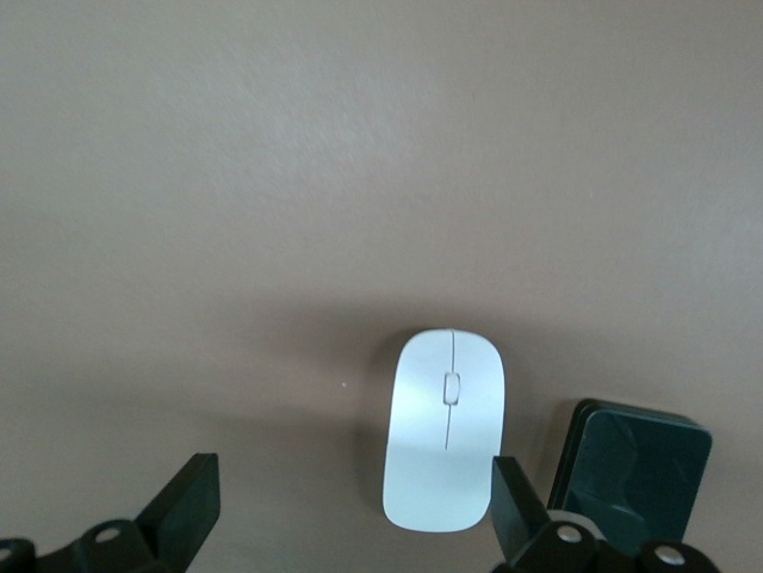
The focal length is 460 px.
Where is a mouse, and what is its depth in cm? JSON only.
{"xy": [448, 393], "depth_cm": 23.7}
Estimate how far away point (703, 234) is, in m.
0.252
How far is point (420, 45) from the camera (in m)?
0.231
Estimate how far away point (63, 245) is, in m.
0.237
